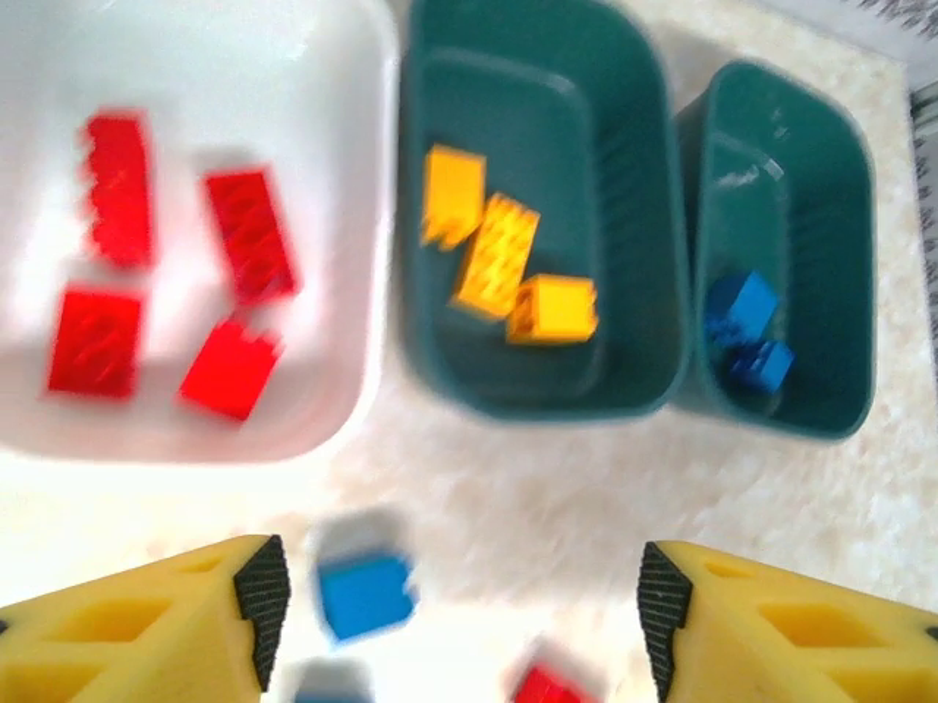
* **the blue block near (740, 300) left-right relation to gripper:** Right.
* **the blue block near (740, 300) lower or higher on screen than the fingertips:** Higher.
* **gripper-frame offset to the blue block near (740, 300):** Right: 7.4 inches, down: 2.6 inches and forward: 11.8 inches.
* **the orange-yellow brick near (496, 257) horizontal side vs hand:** Right.
